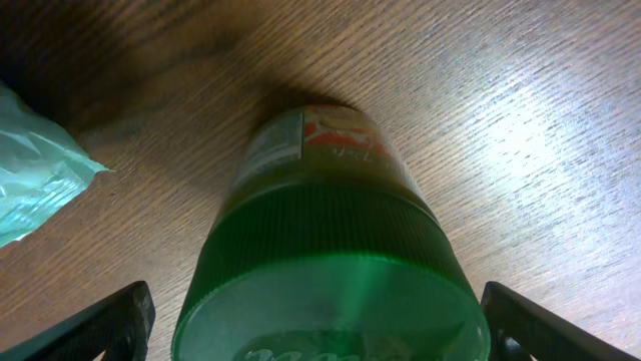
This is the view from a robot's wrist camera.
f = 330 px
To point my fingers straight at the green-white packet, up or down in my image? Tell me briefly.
The answer is up.
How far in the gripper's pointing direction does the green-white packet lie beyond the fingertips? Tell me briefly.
The green-white packet: 0.026 meters.
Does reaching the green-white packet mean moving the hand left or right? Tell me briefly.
Left, judging by the image.
